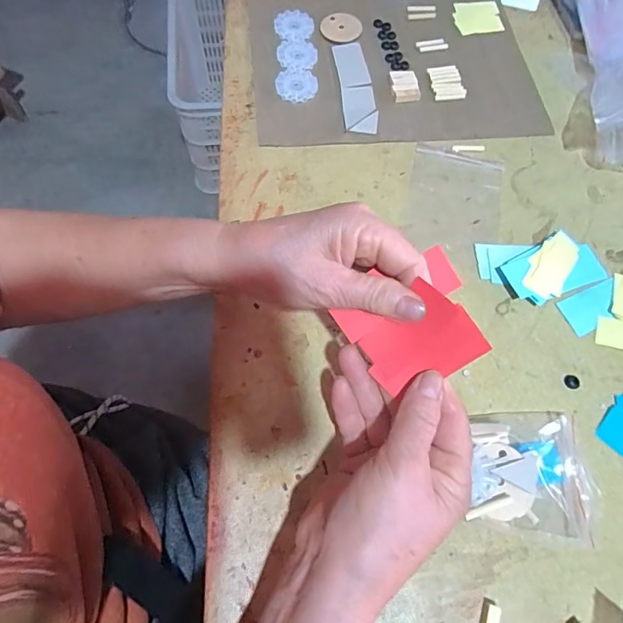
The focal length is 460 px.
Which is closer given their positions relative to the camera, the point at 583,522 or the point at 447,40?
the point at 583,522

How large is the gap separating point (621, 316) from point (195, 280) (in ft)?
1.054

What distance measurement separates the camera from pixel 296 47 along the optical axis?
1.452 feet

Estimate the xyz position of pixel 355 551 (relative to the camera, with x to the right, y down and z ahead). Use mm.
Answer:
(20, 107, 213)

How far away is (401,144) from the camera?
41.1cm

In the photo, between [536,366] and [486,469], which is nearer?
[486,469]

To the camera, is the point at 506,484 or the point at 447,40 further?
the point at 447,40

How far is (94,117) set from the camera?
4.308 feet

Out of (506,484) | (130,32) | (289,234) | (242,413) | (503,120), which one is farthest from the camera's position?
(130,32)

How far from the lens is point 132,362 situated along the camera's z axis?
3.539ft

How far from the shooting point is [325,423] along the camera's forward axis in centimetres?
31.7

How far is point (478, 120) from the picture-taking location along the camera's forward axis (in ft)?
1.387

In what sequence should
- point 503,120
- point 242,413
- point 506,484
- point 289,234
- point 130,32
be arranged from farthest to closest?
point 130,32
point 503,120
point 242,413
point 506,484
point 289,234

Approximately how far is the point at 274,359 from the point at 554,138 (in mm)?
338

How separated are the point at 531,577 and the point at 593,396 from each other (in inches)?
5.11

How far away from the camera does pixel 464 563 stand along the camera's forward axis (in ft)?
0.960

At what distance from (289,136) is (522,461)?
1.026 feet

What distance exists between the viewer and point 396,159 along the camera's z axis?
40.6 cm

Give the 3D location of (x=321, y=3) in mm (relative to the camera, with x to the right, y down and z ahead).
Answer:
(10, -330, 470)

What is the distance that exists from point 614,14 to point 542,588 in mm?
522

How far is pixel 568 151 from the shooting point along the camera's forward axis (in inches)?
16.49

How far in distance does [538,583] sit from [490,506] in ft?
0.206

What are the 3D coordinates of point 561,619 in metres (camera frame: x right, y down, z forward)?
(0.148, 0.182, 0.285)
